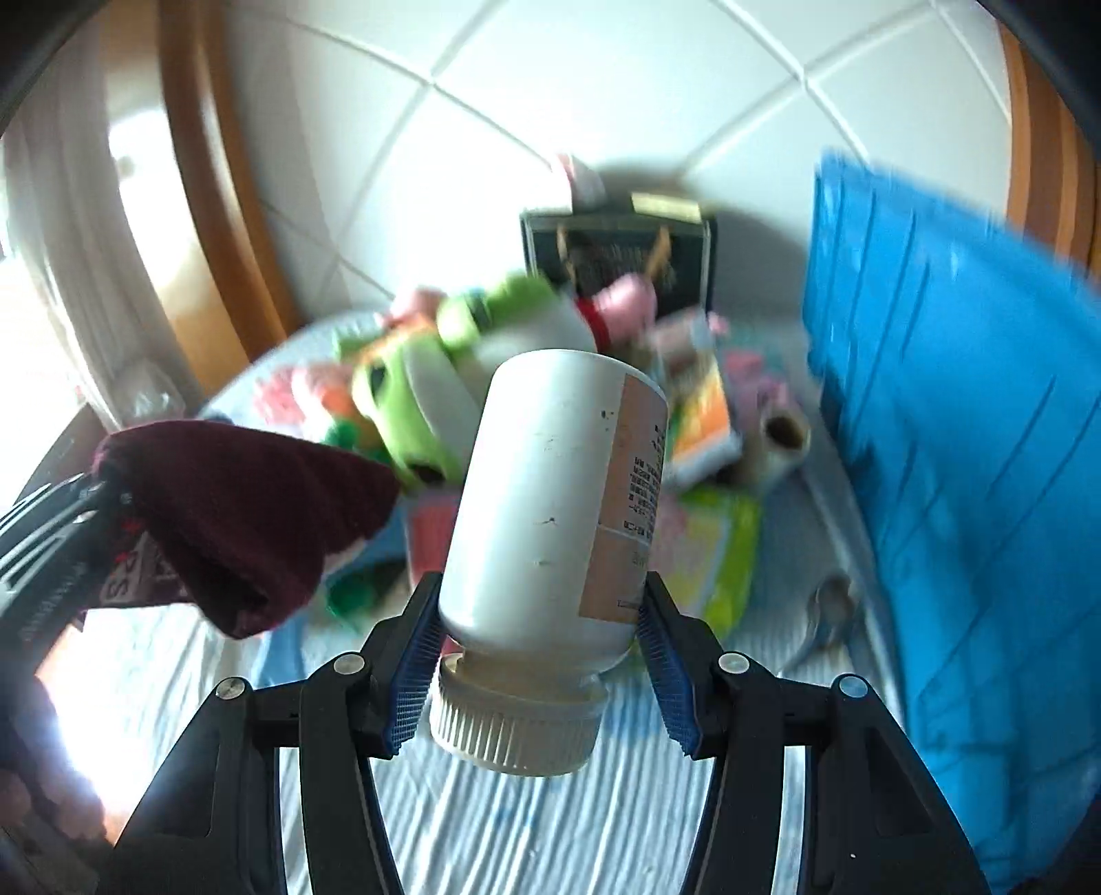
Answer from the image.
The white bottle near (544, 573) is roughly 0.046 metres across.
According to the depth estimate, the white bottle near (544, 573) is 0.087 metres from the camera.
